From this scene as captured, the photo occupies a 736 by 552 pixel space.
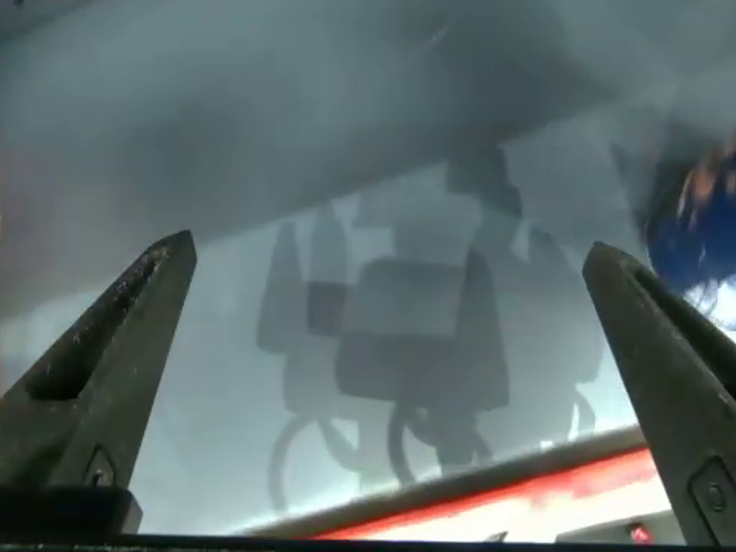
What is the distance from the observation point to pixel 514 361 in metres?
0.200

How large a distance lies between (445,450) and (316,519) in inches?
2.34

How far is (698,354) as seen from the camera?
0.302ft

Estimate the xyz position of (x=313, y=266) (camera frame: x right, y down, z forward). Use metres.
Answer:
(-0.024, -0.004, 0.220)

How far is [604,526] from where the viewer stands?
182mm

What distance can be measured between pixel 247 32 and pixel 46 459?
23.1 cm

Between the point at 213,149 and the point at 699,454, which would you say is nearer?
the point at 699,454

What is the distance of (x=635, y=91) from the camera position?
0.692ft

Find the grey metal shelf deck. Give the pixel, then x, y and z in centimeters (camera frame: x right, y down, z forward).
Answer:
(365,169), at (-0.1, -4.8, 22.4)

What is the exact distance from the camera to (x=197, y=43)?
0.249 metres

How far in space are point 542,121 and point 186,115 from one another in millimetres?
166

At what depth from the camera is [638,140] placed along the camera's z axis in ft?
0.681

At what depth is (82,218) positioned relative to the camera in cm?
24.2

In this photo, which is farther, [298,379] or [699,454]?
[298,379]

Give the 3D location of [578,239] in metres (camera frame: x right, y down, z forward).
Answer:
(0.085, -0.015, 0.204)

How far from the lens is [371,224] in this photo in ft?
0.719

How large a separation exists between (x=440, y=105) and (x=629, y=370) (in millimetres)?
151
